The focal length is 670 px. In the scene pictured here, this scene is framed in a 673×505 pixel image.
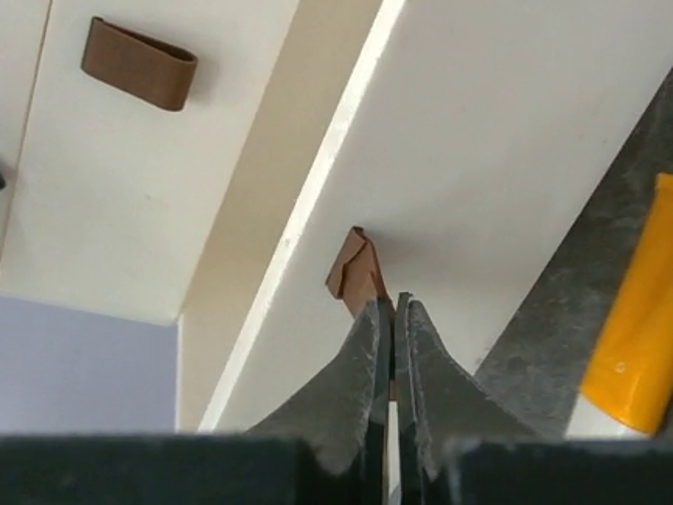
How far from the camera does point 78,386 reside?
69.1cm

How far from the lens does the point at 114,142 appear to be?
0.262 m

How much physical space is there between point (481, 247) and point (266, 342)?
2.17 inches

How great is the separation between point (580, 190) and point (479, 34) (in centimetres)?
4.7

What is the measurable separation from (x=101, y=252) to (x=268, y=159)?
83mm

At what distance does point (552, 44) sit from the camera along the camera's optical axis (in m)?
0.127

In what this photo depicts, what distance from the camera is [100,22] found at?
232mm

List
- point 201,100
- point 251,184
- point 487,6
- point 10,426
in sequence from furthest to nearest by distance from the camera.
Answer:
1. point 10,426
2. point 251,184
3. point 201,100
4. point 487,6

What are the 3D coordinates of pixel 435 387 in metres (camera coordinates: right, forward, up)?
(0.014, 0.093, -0.019)

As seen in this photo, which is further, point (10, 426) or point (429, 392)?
point (10, 426)

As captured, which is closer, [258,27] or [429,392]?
[429,392]

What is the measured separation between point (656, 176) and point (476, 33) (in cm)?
17.5

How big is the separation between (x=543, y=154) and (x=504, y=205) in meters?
0.014

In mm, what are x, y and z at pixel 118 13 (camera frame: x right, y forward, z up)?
(-73, 233, 81)

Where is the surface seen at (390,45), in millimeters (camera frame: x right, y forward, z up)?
(10, 121, 38)

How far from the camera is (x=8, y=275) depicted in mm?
295

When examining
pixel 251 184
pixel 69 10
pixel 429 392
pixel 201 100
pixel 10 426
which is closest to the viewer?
pixel 429 392

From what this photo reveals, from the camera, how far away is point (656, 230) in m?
0.239

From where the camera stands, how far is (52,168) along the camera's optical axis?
0.875 feet

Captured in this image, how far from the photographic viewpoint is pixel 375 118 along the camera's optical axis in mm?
129

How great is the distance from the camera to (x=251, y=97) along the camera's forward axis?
0.256 metres

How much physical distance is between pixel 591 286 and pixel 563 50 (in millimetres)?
178

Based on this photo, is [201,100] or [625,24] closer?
[625,24]
